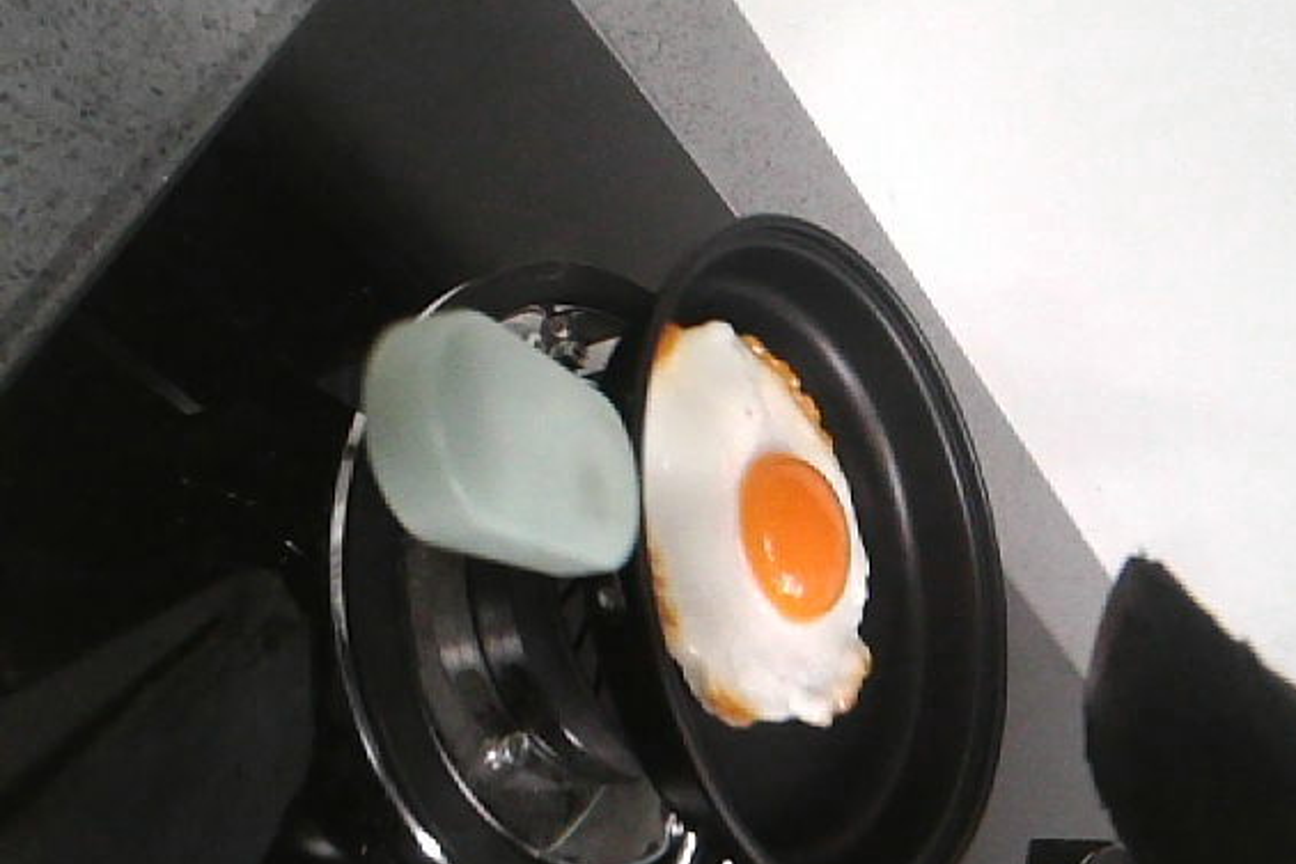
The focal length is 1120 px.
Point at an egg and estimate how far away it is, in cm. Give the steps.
Location: (758, 555)
Opposite edges: (724, 321), (781, 720)
Size in pixels = sqrt((781 - 724)**2 + (720 - 321)**2) = 403 px
Real size ~ 9.6 cm
Distance = focal length * real size / size in pixels = 1120 * 9.6 / 403 = 26.7 cm
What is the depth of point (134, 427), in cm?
22.4
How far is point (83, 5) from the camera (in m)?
0.237
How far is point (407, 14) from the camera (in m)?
0.312
